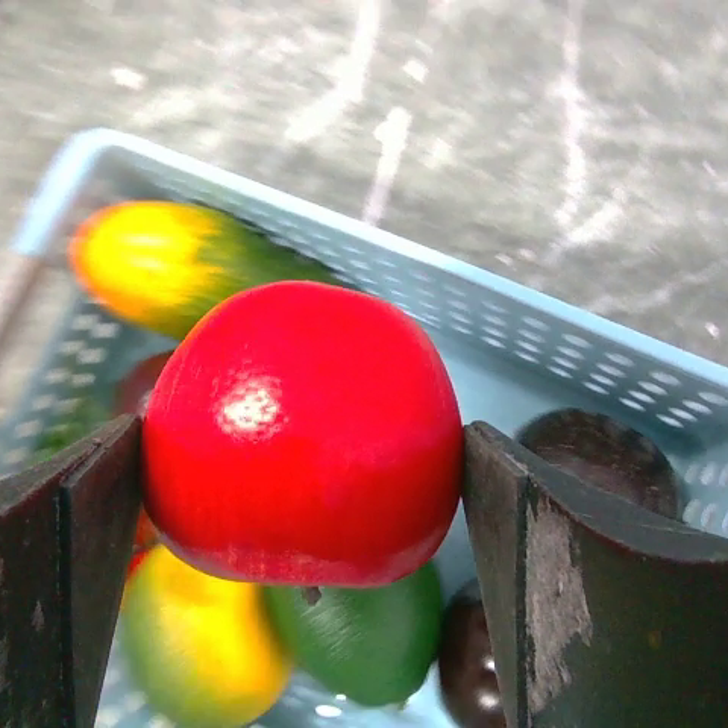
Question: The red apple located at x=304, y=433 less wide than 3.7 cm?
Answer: no

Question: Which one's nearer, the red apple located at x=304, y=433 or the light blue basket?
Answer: the red apple

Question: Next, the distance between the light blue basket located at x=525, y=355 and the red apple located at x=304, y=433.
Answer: 15.5 cm

